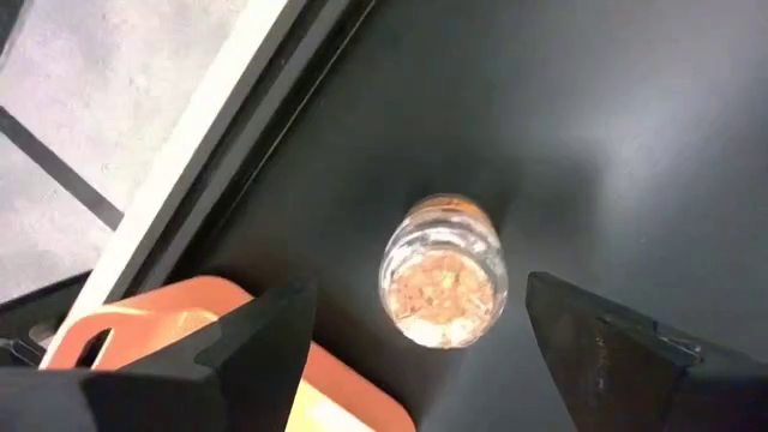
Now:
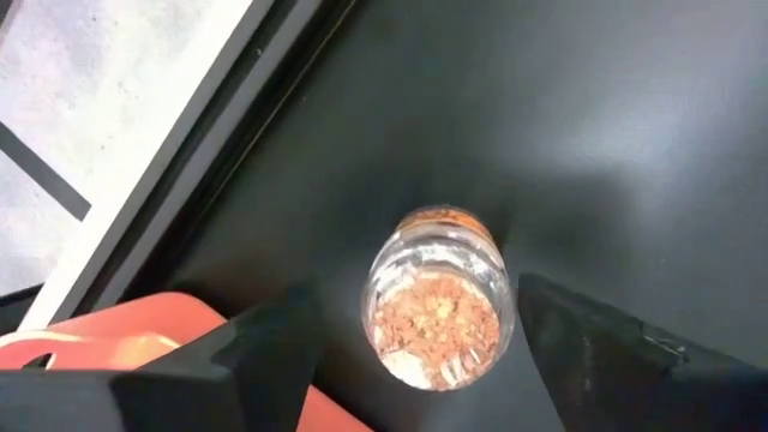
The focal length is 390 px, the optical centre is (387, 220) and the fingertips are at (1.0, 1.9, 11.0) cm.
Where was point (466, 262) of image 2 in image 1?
[466, 242]
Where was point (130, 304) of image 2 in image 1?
[172, 286]
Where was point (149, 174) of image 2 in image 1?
[188, 172]
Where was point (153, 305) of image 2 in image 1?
[191, 286]
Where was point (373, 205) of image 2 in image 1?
[385, 194]
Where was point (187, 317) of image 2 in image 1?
[223, 295]
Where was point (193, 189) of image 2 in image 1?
[227, 183]
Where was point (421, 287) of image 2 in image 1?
[428, 262]
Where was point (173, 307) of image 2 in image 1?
[209, 288]
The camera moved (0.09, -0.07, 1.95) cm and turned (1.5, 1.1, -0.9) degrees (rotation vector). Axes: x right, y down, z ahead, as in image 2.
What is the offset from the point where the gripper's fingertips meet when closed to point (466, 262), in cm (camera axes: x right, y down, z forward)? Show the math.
In image 1: (466, 242)
Lens distortion: small
With the camera's turn undone = (466, 242) rotated by (-1.5, -1.1, 0.9) degrees = (458, 253)
Parallax in y = 253 - 262 = -9 px, too small to triangulate
Depth ≈ 9.2 cm
Right of the camera = (x - centre x) * depth / focal length = (466 - 387) * 9.2 / 390 = 1.9 cm
Down from the camera = (y - centre y) * depth / focal length = (262 - 220) * 9.2 / 390 = 1.0 cm
From the fingertips = (right, down, depth) - fingertips = (1.9, 1.0, 9.2) - (1.0, 1.9, 11.0) = (0.9, -0.9, -1.8) cm
Between the fingers? maybe
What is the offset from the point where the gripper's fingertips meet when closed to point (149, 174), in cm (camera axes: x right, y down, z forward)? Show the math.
In image 1: (188, 172)
Lens distortion: small
With the camera's turn undone = (188, 172) rotated by (-1.5, -1.1, 0.9) degrees = (180, 179)
Parallax in x = 180 - 149 = 31 px
Pixels from centre = 180 - 387 = -207 px
Depth = (focal length * move right - pixels from centre * move ahead) / parallax = (390 * 0.09 - (-207) * 1.95) / 31 = (35.1 - (-403.65)) / 31 = 438.75 / 31 = 14.2 cm
Right of the camera = (x - centre x) * depth / focal length = (149 - 387) * 14.2 / 390 = -8.7 cm
Down from the camera = (y - centre y) * depth / focal length = (174 - 220) * 14.2 / 390 = -1.7 cm
From the fingertips = (right, down, depth) - fingertips = (-8.7, -1.7, 14.2) - (1.0, 1.9, 11.0) = (-9.7, -3.6, 3.2) cm
Between the fingers? no
